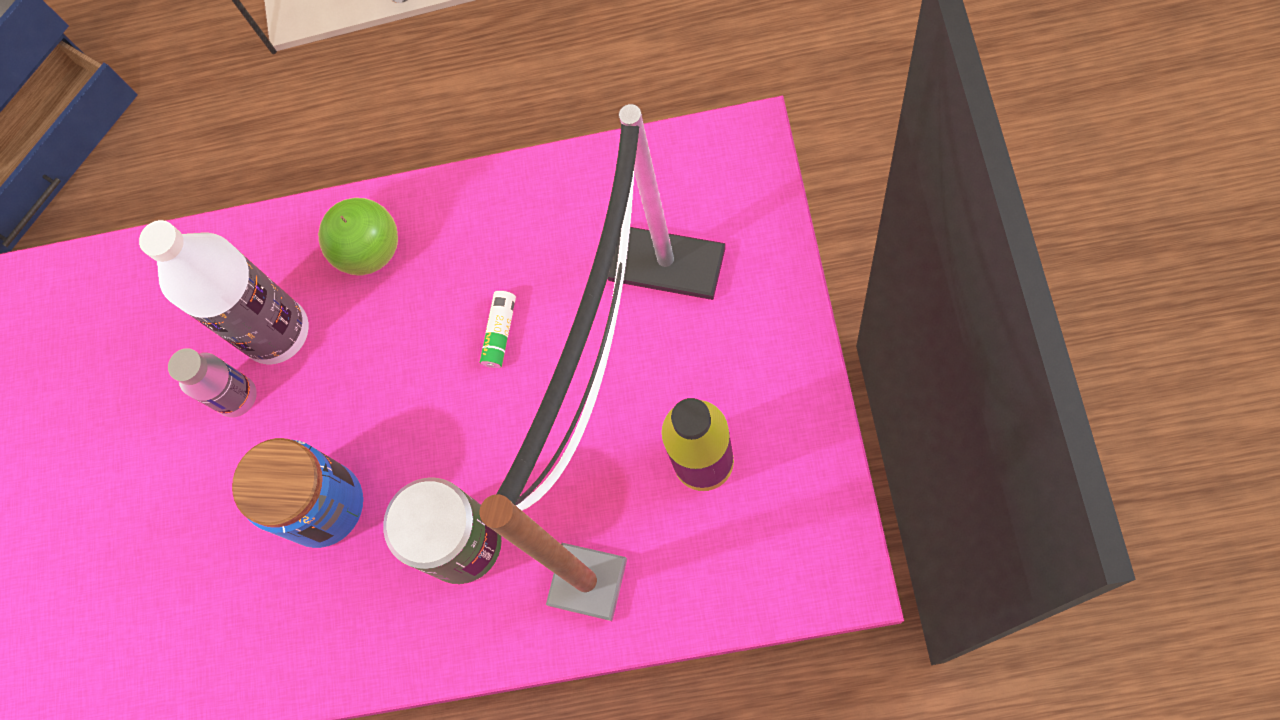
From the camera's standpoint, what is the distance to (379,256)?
3.534ft

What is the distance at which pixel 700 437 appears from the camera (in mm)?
886

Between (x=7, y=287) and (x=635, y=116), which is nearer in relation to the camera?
(x=635, y=116)

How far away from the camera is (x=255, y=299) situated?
1002 mm

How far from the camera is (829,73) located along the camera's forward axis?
83.56 inches

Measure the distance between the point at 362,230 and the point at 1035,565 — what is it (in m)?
0.678

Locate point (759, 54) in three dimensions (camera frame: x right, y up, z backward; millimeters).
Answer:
(224, 573, -2152)

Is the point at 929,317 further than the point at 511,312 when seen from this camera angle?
Yes

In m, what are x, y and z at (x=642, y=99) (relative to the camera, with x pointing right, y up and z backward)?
(0.005, 0.489, -2.152)

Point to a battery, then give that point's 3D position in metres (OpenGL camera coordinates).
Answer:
(497, 329), at (-0.132, 0.028, -1.064)

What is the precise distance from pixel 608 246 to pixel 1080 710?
1.298 meters

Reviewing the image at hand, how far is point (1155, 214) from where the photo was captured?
1965mm

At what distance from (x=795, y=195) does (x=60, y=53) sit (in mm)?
1817

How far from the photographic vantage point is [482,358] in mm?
1058

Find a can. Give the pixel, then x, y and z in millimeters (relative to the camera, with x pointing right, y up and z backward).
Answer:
[440, 531], at (-160, -137, -919)

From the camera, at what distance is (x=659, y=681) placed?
1.823 m

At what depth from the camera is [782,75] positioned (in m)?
2.133

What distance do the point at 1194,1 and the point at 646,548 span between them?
167.9cm

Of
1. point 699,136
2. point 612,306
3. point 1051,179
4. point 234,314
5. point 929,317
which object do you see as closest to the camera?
point 612,306
